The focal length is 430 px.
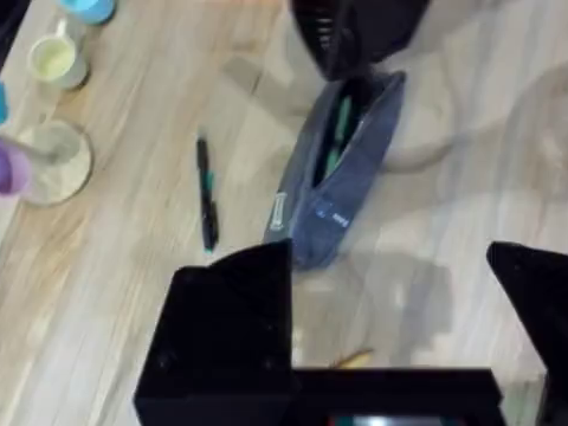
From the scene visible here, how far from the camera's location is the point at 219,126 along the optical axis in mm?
504

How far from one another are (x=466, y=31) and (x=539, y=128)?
138 millimetres

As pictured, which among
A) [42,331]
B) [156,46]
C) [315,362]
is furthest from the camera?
[156,46]

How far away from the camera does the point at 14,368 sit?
47.9cm

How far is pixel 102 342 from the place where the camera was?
0.474 meters

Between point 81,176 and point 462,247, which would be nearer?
point 462,247

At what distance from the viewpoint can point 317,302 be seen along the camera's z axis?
45.8cm

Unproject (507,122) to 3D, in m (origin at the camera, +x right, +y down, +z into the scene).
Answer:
(0.247, -0.100, 0.472)

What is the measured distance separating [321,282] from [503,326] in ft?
0.627

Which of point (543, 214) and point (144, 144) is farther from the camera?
point (144, 144)

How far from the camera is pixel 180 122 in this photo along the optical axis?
0.510 meters

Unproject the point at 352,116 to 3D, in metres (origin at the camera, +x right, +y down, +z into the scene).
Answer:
(0.072, -0.101, 0.453)

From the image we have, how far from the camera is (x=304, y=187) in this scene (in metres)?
0.385

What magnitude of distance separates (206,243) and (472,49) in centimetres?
37.3

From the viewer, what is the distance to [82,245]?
1.626ft

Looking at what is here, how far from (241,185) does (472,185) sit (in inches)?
9.98

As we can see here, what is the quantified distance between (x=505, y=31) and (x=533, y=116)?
0.348ft

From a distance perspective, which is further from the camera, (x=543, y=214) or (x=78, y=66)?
(x=78, y=66)

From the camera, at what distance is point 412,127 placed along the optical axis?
1.580 feet

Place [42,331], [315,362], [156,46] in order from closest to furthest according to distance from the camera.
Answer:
[315,362], [42,331], [156,46]

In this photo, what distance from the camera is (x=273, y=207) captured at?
0.454 meters

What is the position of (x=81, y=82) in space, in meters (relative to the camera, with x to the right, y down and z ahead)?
(-0.246, -0.159, 0.531)

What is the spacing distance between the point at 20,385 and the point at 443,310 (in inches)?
18.22
